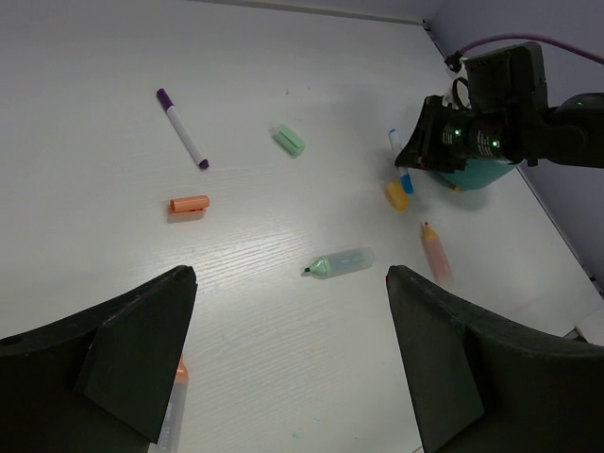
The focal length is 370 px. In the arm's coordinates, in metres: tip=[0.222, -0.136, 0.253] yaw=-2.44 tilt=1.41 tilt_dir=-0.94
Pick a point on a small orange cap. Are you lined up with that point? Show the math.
Small orange cap: pixel (190, 205)
Where the gripper would land if lowered straight down: (199, 367)
Gap right in the picture ≈ -0.034 m
Gap up in the picture ≈ 0.163 m
Picture right, in the arm's axes = (cos(yaw), sin(yaw)) = (cos(-2.44), sin(-2.44)) = (-0.764, -0.645)
Picture up, in the arm's axes = (-sin(yaw), cos(yaw)) = (0.645, -0.764)
Move = gap right × picture right + gap up × picture up = -0.034 × (-0.764, -0.645) + 0.163 × (0.645, -0.764) = (0.131, -0.103) m
Target = tip + move = (0.222, -0.136) + (0.131, -0.103) = (0.353, -0.239) m
Distance to move = √(0.131² + (-0.103)²) = 0.167 m
Lined up (within 0.02 m)? 0.167 ≥ 0.02, so no
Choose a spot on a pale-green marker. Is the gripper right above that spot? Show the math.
Pale-green marker: pixel (334, 264)
Where the gripper would land if lowered straight down: (199, 367)
Gap right in the picture ≈ 0.144 m
Gap up in the picture ≈ 0.127 m
Picture right, in the arm's axes = (cos(yaw), sin(yaw)) = (cos(-2.44), sin(-2.44)) = (-0.764, -0.645)
Picture up, in the arm's axes = (-sin(yaw), cos(yaw)) = (0.645, -0.764)
Move = gap right × picture right + gap up × picture up = 0.144 × (-0.764, -0.645) + 0.127 × (0.645, -0.764) = (-0.028, -0.190) m
Target = tip + move = (0.222, -0.136) + (-0.028, -0.190) = (0.194, -0.326) m
Distance to move = √((-0.028)² + (-0.190)²) = 0.192 m
Lined up (within 0.02 m)? 0.192 ≥ 0.02, so no
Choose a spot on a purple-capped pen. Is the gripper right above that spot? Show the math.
Purple-capped pen: pixel (164, 99)
Where the gripper would land if lowered straight down: (199, 367)
Gap right in the picture ≈ -0.086 m
Gap up in the picture ≈ 0.311 m
Picture right, in the arm's axes = (cos(yaw), sin(yaw)) = (cos(-2.44), sin(-2.44)) = (-0.764, -0.645)
Picture up, in the arm's axes = (-sin(yaw), cos(yaw)) = (0.645, -0.764)
Move = gap right × picture right + gap up × picture up = -0.086 × (-0.764, -0.645) + 0.311 × (0.645, -0.764) = (0.266, -0.182) m
Target = tip + move = (0.222, -0.136) + (0.266, -0.182) = (0.488, -0.318) m
Distance to move = √(0.266² + (-0.182)²) = 0.322 m
Lined up (within 0.02 m)? 0.322 ≥ 0.02, so no
